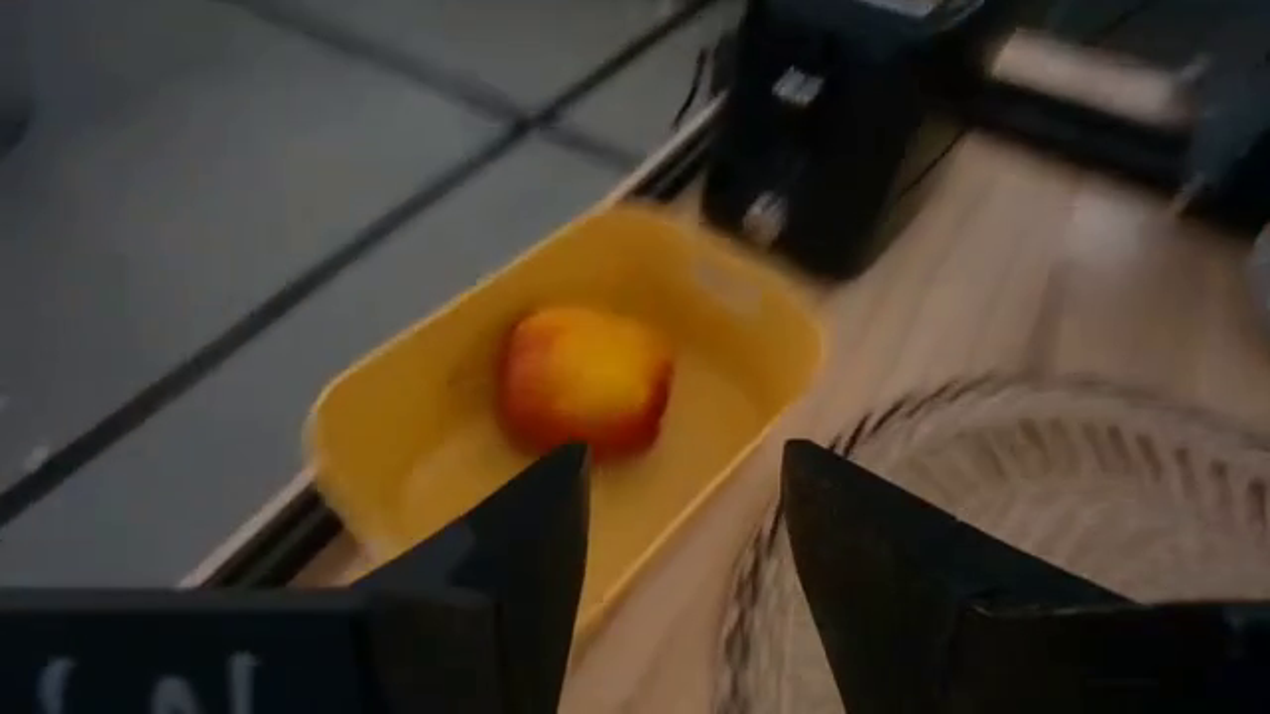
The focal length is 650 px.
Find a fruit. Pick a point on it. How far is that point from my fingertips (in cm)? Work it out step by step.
Where the fingertips would meet: at (699, 475), depth ≈ 11.0 cm
Fruit: at (580, 377), depth ≈ 28.5 cm
Ahead = object depth - fingertip depth = 28.5 - 11.0 = 17.5 cm
Right of the fingertips ≈ -3.6 cm
Down from the fingertips ≈ -1.3 cm
Straight-line distance = sqrt(ahead^2 + right^2 + down^2) = sqrt(17.5^2 + (-3.6)^2 + (-1.3)^2) = 17.9 cm
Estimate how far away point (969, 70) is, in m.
0.379
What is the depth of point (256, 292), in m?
1.473
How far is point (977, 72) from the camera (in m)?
0.401
